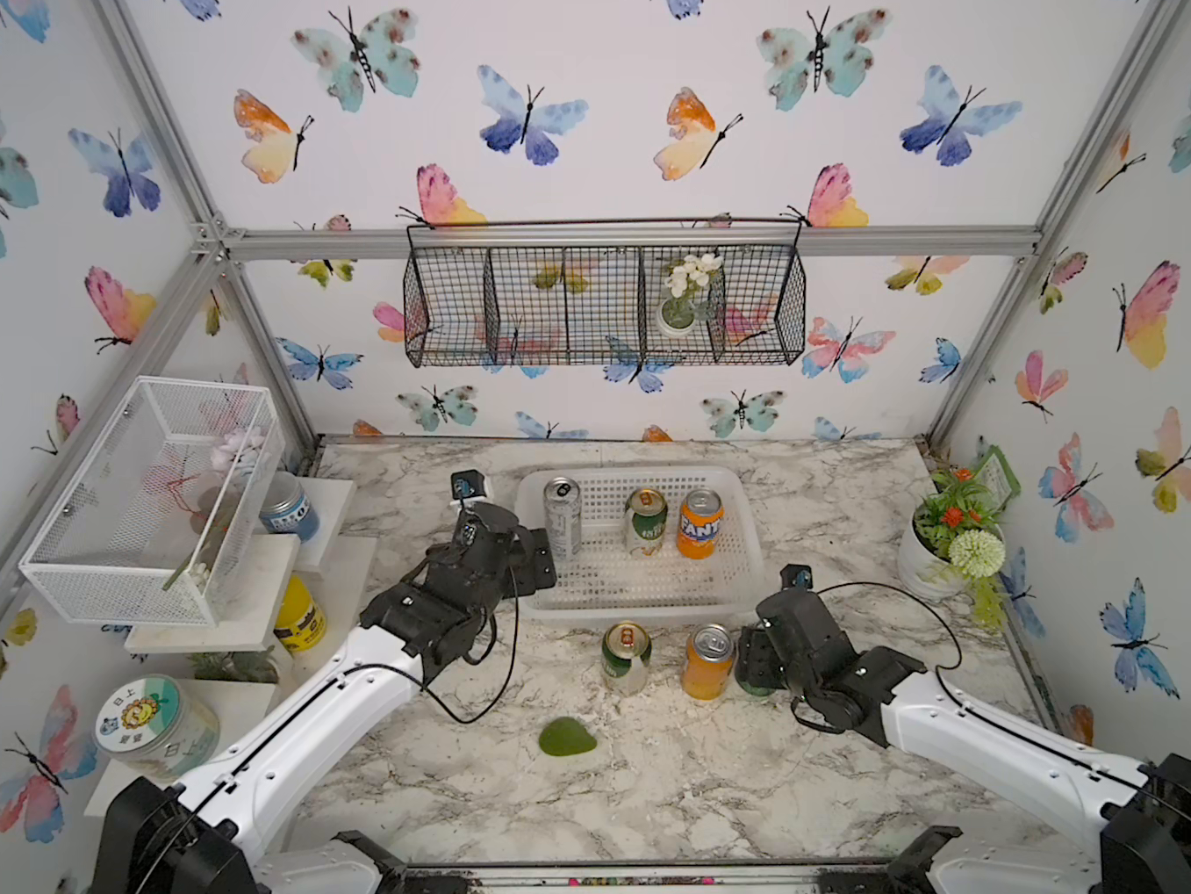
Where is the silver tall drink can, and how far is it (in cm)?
(563, 495), 95.9 cm
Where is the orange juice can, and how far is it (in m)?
(710, 655), 0.844 m
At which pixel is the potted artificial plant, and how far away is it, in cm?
(954, 537), 91.0 cm
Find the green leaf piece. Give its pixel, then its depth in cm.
(562, 736), 87.0 cm
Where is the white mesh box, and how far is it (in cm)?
(166, 507), 75.4 cm
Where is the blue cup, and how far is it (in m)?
(285, 506), 0.834 m
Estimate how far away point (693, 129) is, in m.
0.867
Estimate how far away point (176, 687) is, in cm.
67.2
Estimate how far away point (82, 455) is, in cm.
66.7
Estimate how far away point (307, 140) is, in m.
0.871
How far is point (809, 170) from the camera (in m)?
0.911
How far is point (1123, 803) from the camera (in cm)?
43.7
